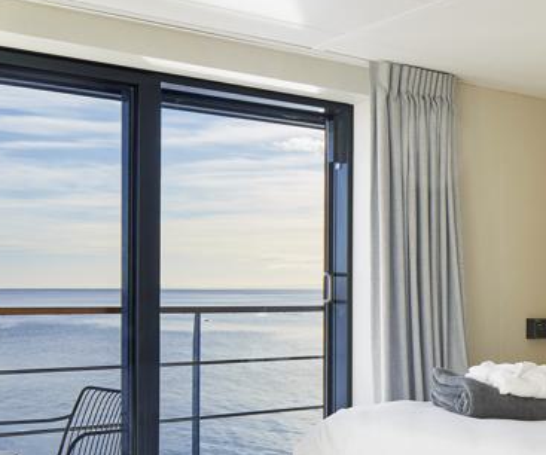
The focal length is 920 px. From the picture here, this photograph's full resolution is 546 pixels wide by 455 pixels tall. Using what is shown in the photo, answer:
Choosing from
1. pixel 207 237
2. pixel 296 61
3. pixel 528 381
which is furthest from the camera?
pixel 207 237

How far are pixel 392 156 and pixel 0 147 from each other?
4.38 metres

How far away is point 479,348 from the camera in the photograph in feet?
15.9

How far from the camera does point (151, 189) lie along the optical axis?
416 centimetres

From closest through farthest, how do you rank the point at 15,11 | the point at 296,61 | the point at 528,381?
the point at 528,381
the point at 15,11
the point at 296,61

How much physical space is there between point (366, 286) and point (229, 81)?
119 cm

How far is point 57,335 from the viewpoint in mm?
11905

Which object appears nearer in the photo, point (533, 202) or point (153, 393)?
point (153, 393)

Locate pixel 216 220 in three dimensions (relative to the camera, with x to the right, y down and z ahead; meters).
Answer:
(-0.44, -0.05, 7.71)

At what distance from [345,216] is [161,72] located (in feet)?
3.83

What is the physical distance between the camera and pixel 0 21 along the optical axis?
3.69m

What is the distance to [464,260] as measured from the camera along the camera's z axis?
188 inches

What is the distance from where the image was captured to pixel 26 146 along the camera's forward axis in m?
7.86

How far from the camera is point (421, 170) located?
456 cm

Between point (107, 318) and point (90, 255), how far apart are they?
12.1 feet

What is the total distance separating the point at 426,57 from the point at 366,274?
3.60 ft

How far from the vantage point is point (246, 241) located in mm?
7792

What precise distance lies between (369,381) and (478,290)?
0.82 m

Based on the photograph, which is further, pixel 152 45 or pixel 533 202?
pixel 533 202

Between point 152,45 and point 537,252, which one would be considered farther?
point 537,252

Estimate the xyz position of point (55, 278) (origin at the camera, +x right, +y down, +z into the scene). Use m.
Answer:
(-1.57, 0.39, 7.09)

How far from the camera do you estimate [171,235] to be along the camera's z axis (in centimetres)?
782

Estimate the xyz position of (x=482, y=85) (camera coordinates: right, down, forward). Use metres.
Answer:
(1.12, -0.76, 4.88)
